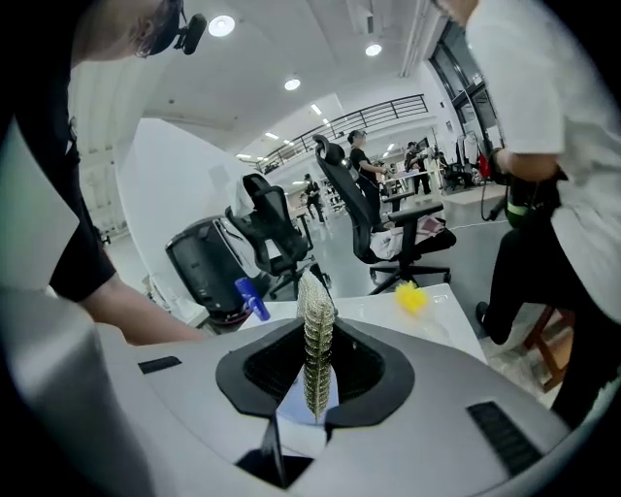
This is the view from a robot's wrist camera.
> What depth does the camera see the spot located at x=315, y=334 at? Use mm. Leave out the unit.
87
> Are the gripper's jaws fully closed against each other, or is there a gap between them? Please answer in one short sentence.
There is a gap between the gripper's jaws.
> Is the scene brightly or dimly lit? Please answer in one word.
Brightly
> how far the surface at x=439, y=268 from the surface at x=308, y=112
Use mm. Leave out the unit.
6518
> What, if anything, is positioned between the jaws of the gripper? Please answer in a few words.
A slender, leaf-shaped, ridged object
> Please tell me the depth of the surface at x=195, y=200 as seen from the camera. Use mm. Leave out the unit.
1622
> distance the spot located at x=315, y=334 and the surface at x=289, y=264
Use mm. Leave out the unit.
1158
